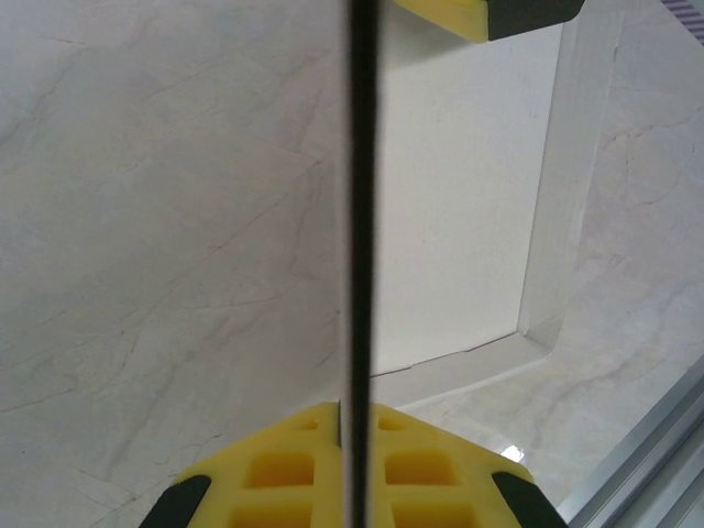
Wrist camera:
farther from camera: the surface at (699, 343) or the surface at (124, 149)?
surface at (699, 343)
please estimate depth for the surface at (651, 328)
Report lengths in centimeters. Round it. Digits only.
33
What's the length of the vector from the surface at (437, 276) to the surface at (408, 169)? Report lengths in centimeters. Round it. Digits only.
6
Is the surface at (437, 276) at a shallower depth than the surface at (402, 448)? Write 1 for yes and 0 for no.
0
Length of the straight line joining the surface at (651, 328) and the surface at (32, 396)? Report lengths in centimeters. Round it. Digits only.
42
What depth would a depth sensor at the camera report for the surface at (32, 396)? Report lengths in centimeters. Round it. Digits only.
23
